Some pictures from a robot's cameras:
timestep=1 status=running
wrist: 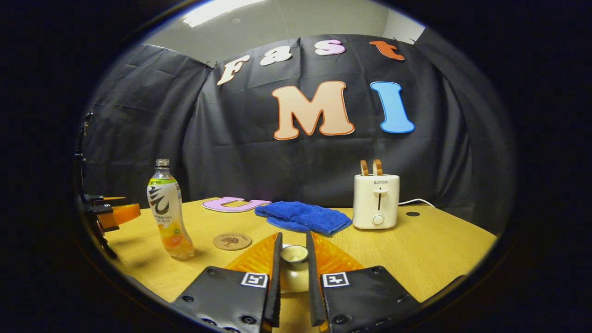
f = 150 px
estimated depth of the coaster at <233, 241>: 0.308 m
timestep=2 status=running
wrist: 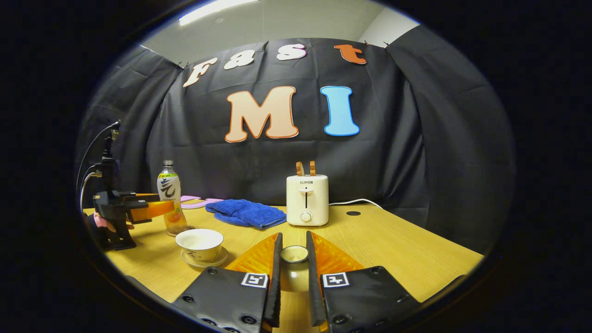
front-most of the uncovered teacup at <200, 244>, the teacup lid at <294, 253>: the teacup lid
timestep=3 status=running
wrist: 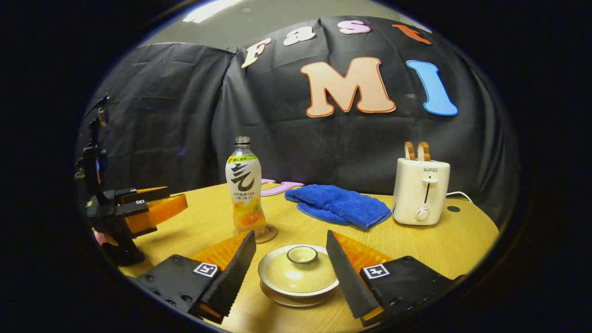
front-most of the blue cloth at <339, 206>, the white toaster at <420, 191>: the white toaster
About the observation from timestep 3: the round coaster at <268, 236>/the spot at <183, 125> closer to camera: the round coaster at <268, 236>
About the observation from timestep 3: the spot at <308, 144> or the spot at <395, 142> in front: the spot at <395, 142>
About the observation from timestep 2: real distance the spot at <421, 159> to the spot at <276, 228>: 0.763 m
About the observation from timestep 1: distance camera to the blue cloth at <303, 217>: 0.454 m
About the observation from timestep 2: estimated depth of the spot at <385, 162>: 0.644 m
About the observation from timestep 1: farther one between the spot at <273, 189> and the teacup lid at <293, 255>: the spot at <273, 189>
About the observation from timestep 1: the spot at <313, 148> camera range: 0.699 m
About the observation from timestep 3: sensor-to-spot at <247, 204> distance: 0.253 m
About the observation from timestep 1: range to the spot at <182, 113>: 0.831 m
